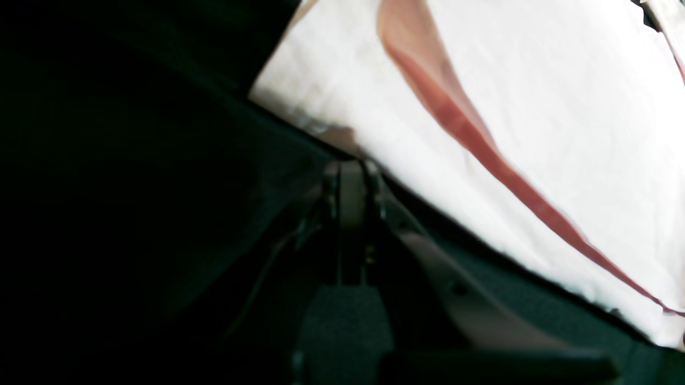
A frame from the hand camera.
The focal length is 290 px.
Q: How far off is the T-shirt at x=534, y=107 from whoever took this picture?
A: ~9.5 inches
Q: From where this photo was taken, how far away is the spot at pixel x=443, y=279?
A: ~2.6 inches
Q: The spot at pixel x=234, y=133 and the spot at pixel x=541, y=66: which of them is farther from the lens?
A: the spot at pixel x=541, y=66
